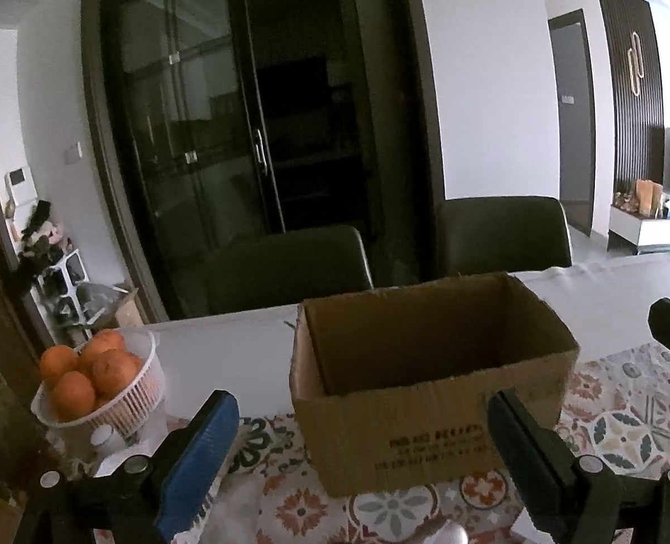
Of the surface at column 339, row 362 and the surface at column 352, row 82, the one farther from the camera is the surface at column 352, row 82.
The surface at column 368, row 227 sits 1.7 meters from the camera.
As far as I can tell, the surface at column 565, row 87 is 2.6 meters from the camera.
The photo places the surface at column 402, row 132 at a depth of 1.5 meters.
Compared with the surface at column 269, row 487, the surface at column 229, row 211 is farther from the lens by 1.3 meters.
